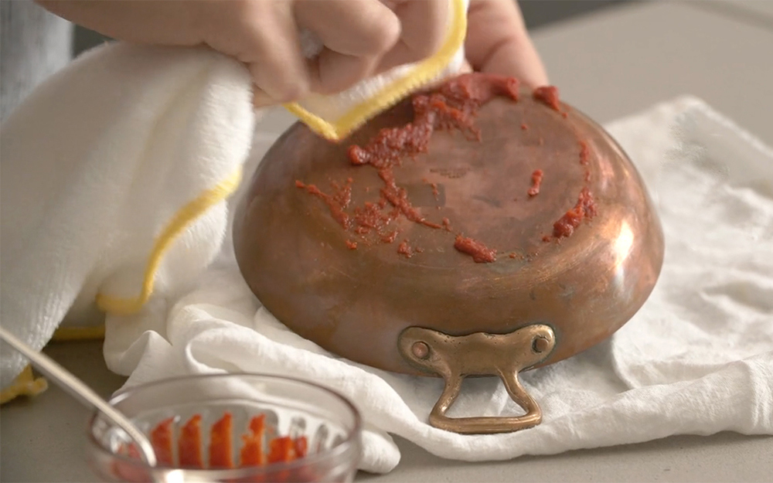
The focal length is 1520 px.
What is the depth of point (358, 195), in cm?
73.2
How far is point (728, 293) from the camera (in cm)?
80.8
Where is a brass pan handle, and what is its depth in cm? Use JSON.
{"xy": [479, 364], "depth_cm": 69.2}
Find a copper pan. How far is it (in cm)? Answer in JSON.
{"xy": [444, 278], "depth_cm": 69.1}
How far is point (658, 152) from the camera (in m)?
0.974
